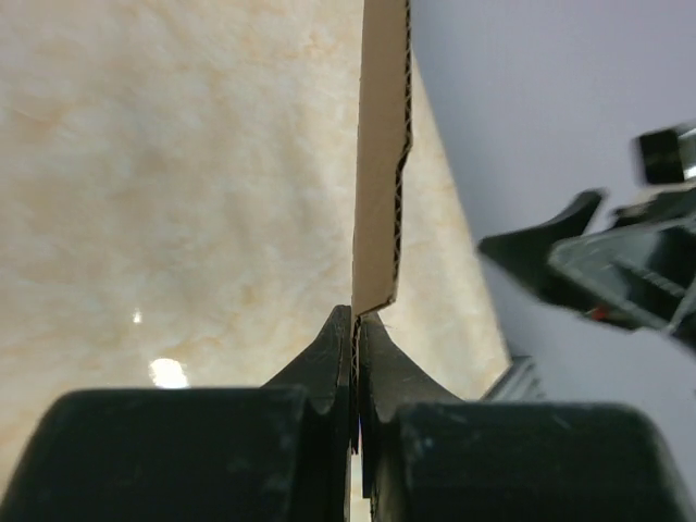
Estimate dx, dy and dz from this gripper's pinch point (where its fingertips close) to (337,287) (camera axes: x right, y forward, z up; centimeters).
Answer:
(-1.9, 32.6, -1.0)

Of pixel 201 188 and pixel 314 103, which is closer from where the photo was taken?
pixel 201 188

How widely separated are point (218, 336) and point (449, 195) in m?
0.448

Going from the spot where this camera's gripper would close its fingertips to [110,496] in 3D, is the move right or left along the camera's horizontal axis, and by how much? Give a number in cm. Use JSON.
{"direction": "left", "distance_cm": 1.8}

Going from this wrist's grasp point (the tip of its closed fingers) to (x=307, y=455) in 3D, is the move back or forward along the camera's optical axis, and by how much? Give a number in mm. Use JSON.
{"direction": "back", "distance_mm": 104}

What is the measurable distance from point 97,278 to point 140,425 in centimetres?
32.6

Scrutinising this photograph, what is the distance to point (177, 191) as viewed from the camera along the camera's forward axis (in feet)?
1.194

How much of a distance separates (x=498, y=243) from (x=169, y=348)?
267 mm

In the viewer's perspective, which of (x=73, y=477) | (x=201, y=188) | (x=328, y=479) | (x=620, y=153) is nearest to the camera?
(x=73, y=477)

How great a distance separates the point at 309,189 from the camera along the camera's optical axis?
0.471 m

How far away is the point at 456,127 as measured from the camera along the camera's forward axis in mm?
742

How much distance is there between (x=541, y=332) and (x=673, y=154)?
50.1 centimetres

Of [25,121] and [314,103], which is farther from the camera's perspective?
[314,103]

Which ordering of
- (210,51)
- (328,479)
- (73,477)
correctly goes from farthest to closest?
(210,51)
(328,479)
(73,477)

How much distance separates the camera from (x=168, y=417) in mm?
33

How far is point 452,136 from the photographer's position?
0.748 metres

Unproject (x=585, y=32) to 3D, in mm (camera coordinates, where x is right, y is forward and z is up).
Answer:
(323, 585, 320)

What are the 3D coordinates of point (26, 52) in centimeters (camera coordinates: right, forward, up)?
(-23.6, 30.3, 15.1)

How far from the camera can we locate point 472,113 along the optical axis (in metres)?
0.718

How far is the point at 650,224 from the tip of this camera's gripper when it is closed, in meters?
0.201

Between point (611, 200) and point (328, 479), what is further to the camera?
point (611, 200)

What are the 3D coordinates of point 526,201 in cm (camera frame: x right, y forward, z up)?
(28.6, 70.0, 9.9)

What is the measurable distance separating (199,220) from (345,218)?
181 mm

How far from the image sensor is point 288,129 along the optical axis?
0.466 metres

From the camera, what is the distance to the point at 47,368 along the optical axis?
28.0cm

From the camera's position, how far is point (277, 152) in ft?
1.472

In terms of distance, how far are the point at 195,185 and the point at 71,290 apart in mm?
133
